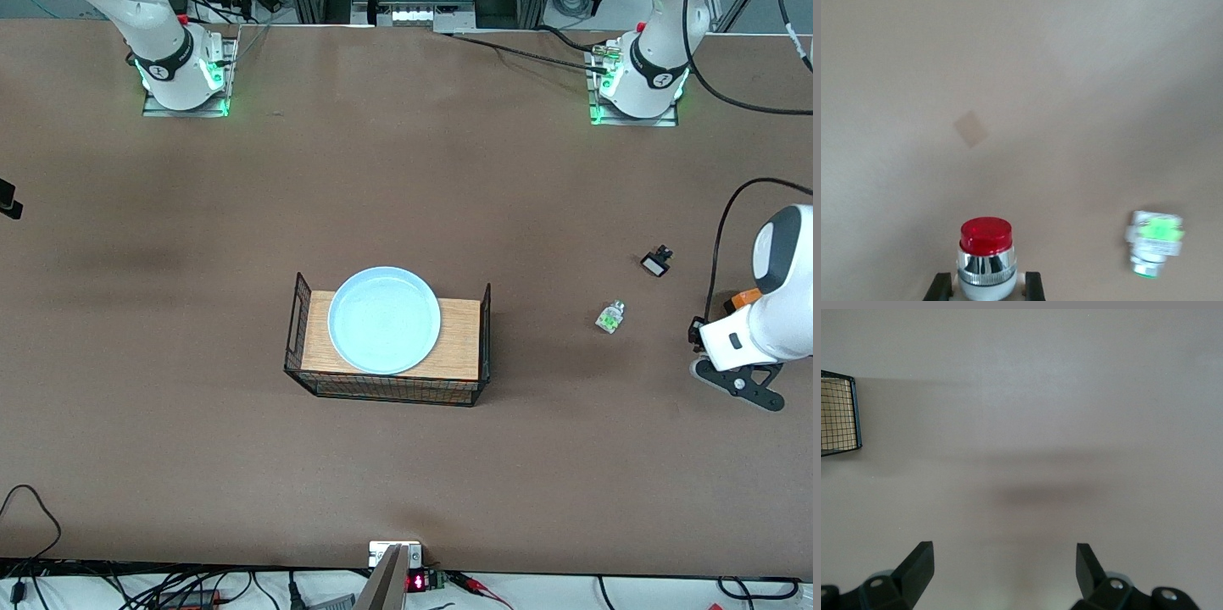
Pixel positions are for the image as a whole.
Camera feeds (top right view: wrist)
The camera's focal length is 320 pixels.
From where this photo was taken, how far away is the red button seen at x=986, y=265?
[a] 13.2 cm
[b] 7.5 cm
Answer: a
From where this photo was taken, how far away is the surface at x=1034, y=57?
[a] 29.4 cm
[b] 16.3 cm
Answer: a
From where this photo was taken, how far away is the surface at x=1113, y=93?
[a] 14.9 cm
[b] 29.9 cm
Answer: b
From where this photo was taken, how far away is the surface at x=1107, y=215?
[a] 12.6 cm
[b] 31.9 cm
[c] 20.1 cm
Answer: b
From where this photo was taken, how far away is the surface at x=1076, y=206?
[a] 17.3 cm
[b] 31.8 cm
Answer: b
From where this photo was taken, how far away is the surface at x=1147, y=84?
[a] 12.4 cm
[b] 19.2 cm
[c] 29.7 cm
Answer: c
